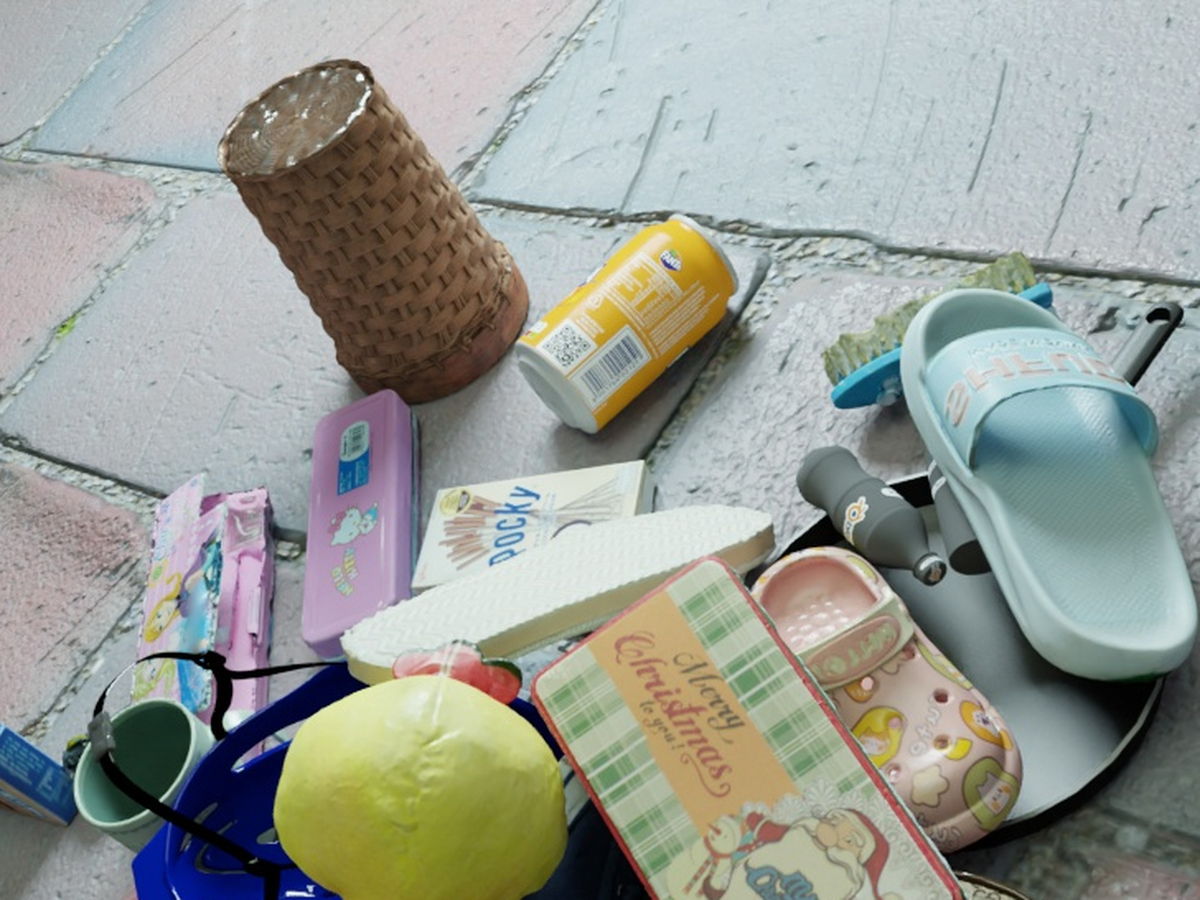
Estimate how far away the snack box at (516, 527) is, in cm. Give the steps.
Edge pixels: (414, 569), (654, 484)
True size parallel to the image plane ≈ 16.1 cm
Apparent size = √((654 − 414)² + (569 − 484)²) = 255 px
Focal length ≈ 1510 px
Depth = focal length × true size ÷ apparent size = 1510 × 16.1 ÷ 255 = 95.3 cm
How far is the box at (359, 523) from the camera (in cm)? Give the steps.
Edge pixels: (353, 404), (337, 655)
True size parallel to the image plane ≈ 17.1 cm
Apparent size = √((353 − 337)² + (655 − 404)²) = 252 px
Depth = focal length × true size ÷ apparent size = 1510 × 17.1 ÷ 252 = 102.5 cm
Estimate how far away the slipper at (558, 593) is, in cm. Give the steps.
Edge pixels: (349, 667), (767, 513)
True size parallel to the image plane ≈ 23.9 cm
Apparent size = √((767 − 349)² + (667 − 513)²) = 445 px
Depth = focal length × true size ÷ apparent size = 1510 × 23.9 ÷ 445 = 81.1 cm
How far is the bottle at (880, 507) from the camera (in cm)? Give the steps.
Edge pixels: (803, 459), (943, 578)
True size parallel to the image plane ≈ 9.8 cm
Apparent size = √((943 − 803)² + (578 − 459)²) = 184 px
Depth = focal length × true size ÷ apparent size = 1510 × 9.8 ÷ 184 = 80.4 cm
